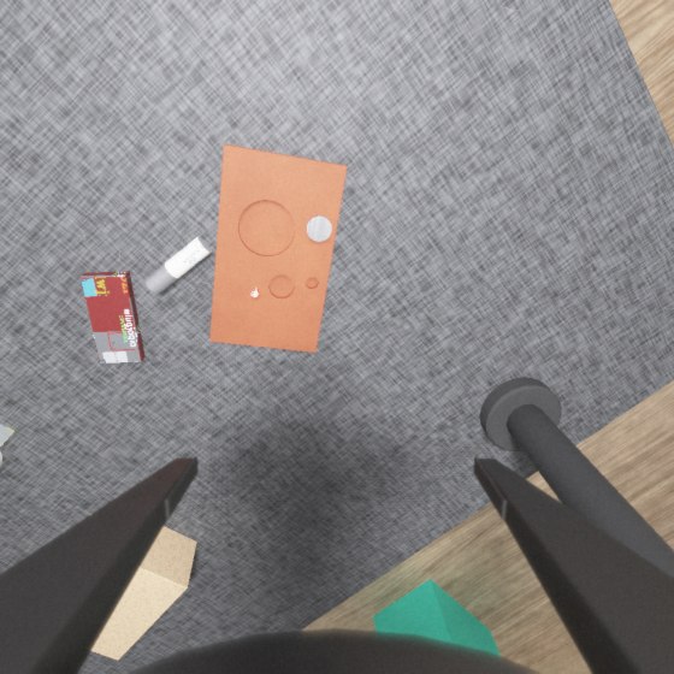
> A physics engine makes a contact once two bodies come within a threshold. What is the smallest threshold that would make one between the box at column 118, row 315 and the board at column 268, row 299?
approximately 67 millimeters
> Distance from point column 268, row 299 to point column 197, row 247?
approximately 81 millimeters
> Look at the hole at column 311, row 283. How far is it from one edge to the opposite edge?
approximately 12 millimeters
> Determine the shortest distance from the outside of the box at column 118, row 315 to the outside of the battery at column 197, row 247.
approximately 15 millimeters
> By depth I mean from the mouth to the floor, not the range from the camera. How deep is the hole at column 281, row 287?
approximately 6 millimeters
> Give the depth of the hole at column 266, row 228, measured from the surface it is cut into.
approximately 5 millimeters
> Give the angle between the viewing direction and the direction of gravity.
approximately 25 degrees
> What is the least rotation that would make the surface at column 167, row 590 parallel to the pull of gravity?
approximately 90 degrees
